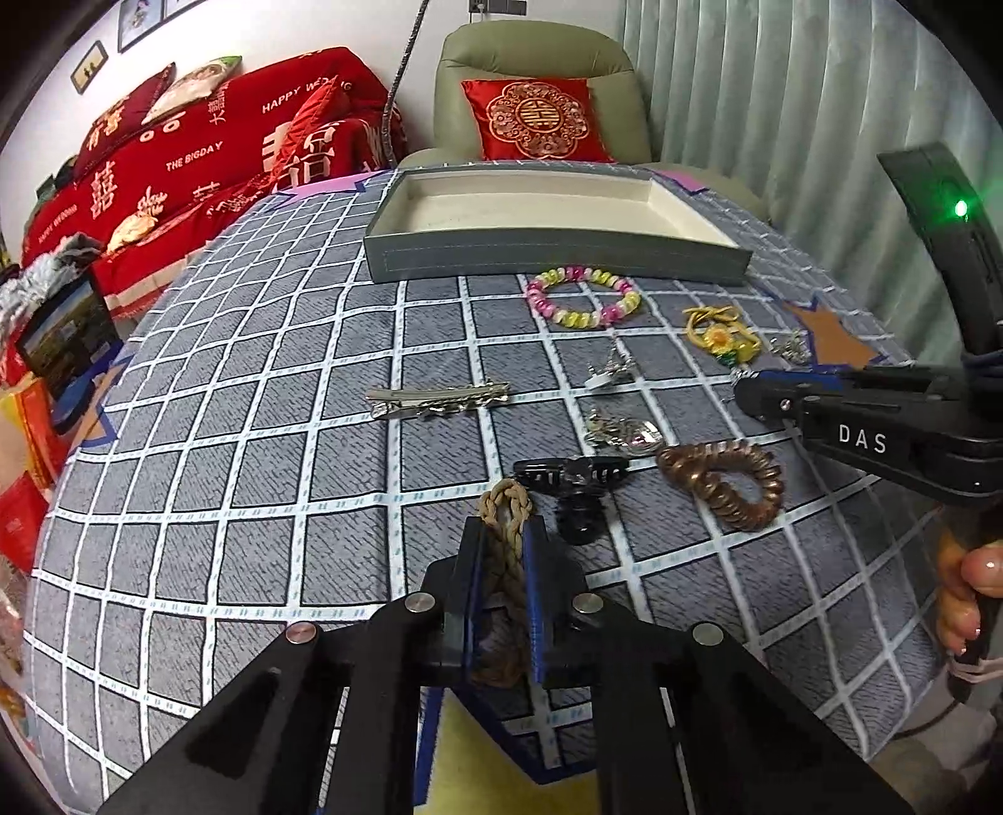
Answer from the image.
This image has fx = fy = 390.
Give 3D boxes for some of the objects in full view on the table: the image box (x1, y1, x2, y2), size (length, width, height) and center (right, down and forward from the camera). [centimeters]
1. black hair claw clip: [514, 456, 628, 545], [4.0, 2.7, 1.6], [2.4, 3.2, 13.1] cm

